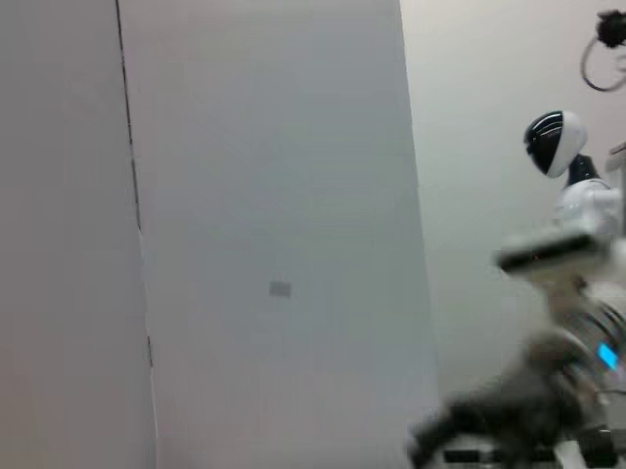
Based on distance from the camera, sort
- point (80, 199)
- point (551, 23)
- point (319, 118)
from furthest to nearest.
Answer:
point (551, 23), point (319, 118), point (80, 199)

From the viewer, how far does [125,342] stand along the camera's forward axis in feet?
2.53

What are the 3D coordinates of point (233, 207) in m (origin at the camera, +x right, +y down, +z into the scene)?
(-0.102, -0.041, 0.828)

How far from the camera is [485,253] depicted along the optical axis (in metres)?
2.52

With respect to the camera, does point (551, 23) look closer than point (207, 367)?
No

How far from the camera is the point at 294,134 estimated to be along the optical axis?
817 mm

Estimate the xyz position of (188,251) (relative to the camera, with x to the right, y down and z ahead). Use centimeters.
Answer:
(-16.6, 2.1, 83.6)

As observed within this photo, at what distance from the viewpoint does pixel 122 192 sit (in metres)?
0.81

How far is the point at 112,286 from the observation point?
751 mm

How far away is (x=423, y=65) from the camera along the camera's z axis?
2531 mm

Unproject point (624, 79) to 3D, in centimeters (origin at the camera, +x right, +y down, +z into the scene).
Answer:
(128.3, -63.7, 242.7)

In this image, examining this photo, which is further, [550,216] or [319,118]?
[550,216]

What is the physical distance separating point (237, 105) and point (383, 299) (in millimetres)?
336

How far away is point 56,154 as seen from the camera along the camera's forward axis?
647 mm

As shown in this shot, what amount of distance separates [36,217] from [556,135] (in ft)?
5.62

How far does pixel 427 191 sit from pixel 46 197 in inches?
82.13

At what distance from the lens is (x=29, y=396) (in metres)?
0.56

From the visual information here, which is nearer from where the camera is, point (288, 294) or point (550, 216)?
point (288, 294)

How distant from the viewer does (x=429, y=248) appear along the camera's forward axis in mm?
2547

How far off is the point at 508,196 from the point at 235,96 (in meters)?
1.92

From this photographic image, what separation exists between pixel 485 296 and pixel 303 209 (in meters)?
1.88

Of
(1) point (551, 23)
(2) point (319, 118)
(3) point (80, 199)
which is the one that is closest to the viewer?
(3) point (80, 199)

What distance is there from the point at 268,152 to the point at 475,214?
1.86 metres
